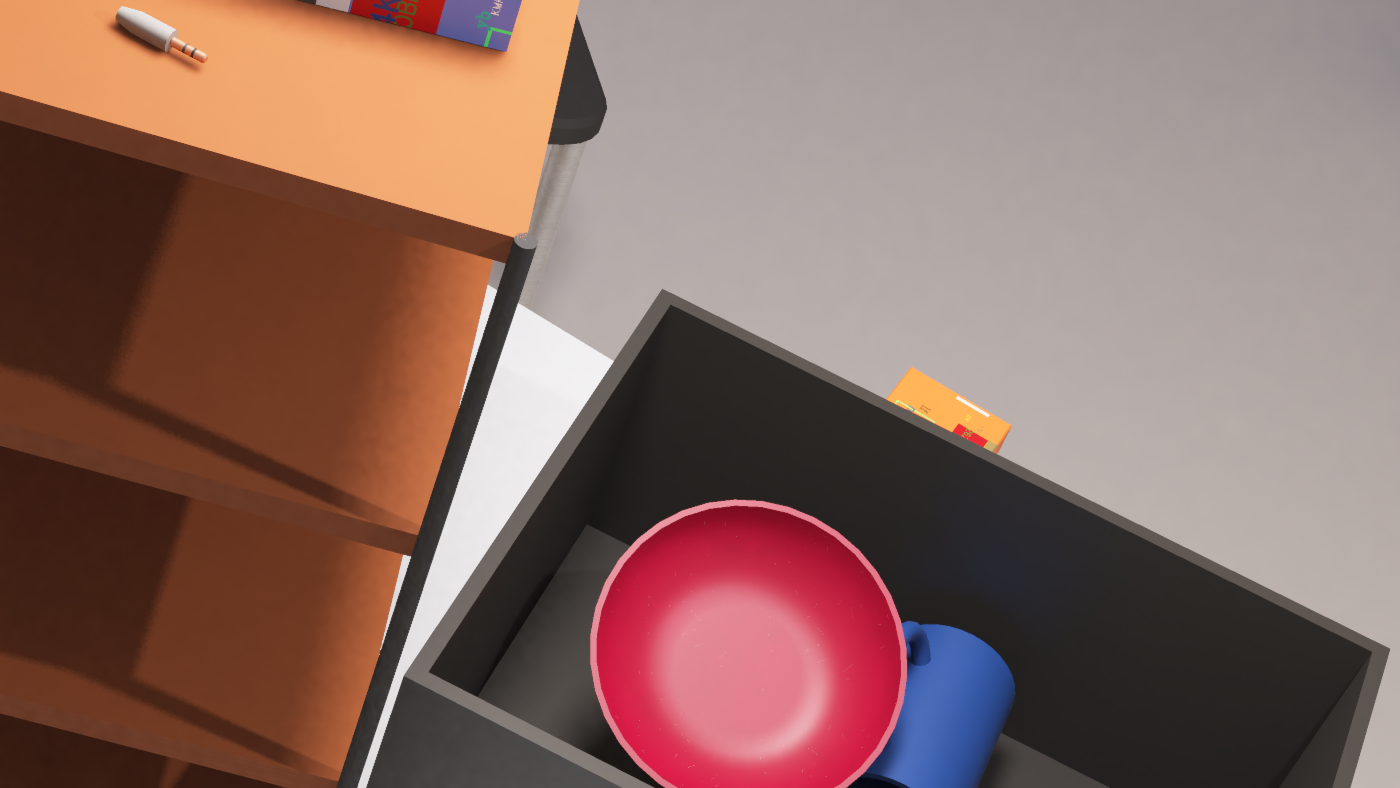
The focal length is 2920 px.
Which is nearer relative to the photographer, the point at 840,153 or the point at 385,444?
the point at 385,444

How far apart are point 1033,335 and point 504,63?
7.273ft

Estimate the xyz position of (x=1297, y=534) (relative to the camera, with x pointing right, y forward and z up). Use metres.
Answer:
(0.638, 3.120, -0.150)

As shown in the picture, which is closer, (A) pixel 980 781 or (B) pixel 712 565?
(B) pixel 712 565

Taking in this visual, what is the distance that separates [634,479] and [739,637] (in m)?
0.14

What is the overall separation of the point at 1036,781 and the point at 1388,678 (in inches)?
61.70

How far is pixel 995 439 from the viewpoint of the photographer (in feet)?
5.02

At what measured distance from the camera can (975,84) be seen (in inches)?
138.94

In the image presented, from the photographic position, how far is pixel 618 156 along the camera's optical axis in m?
3.24

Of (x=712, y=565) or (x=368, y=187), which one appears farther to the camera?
(x=712, y=565)

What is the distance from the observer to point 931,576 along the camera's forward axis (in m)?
1.50

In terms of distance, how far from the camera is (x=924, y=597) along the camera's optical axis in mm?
1511

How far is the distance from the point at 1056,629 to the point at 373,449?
0.49 meters

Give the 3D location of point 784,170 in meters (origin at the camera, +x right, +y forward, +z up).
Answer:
(0.096, 3.308, 0.253)

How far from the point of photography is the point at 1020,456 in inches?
121.35

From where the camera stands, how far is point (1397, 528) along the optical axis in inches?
124.91

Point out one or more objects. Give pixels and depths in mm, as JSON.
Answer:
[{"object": "plug", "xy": [156, 32], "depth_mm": 1002}]

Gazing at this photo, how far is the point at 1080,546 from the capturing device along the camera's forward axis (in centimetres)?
145.3
